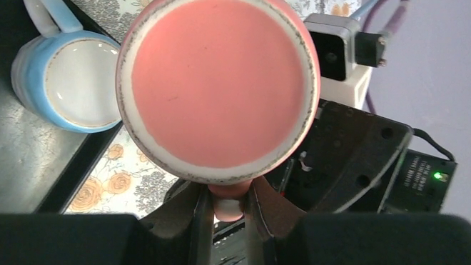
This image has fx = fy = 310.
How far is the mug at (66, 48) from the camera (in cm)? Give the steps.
Physical size: about 9.7 cm
Endpoints: (66, 5), (66, 128)
Apparent size = 128 - 5 = 123 px
Depth = focal length * physical size / apparent size = 310 * 9.7 / 123 = 24.4 cm
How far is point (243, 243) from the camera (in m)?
0.551
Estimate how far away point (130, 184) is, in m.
0.380
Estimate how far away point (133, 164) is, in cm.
37.9
